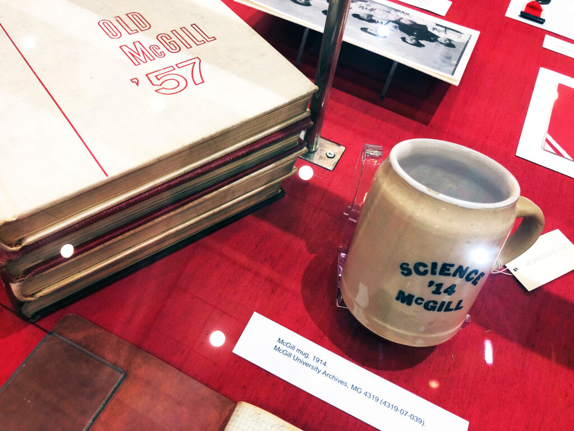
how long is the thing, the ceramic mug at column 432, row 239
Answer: 12.6 cm.
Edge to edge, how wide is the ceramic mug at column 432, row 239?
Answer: 8.7 cm.
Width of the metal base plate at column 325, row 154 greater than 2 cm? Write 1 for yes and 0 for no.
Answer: 1
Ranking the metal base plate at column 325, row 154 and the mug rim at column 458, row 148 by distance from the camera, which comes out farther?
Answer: The metal base plate.
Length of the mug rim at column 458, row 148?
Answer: 8.2 cm.
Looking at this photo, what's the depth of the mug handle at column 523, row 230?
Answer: 40.5 cm.
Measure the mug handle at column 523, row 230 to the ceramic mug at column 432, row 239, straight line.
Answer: 8.6 cm.
